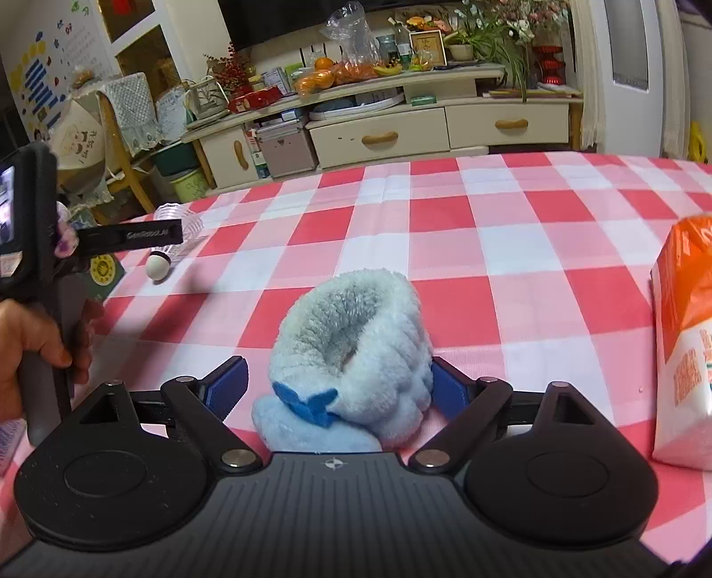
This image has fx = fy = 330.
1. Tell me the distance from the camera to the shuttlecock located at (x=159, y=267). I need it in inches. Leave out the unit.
11.7
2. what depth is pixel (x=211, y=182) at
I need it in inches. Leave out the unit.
56.2
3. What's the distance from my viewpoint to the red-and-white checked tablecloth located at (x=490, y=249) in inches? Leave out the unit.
8.8
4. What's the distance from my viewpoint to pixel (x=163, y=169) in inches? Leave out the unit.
57.4
